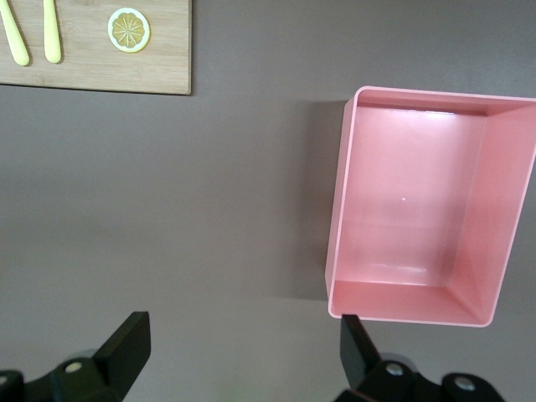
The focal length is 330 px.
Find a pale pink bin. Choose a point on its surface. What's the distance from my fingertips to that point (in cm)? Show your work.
Where the fingertips would meet: pixel (248, 320), depth ≈ 16.4 cm
Pale pink bin: pixel (436, 163), depth ≈ 51.7 cm
Ahead = object depth − fingertip depth = 51.7 − 16.4 = 35.3 cm
Right of the fingertips ≈ 27.8 cm
Down from the fingertips ≈ -12.2 cm
Total distance = √(ahead² + right² + down²) = √(35.3² + 27.8² + (-12.2)²) = 46.6 cm
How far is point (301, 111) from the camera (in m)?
0.502
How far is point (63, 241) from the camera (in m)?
0.559
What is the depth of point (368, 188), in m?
0.527
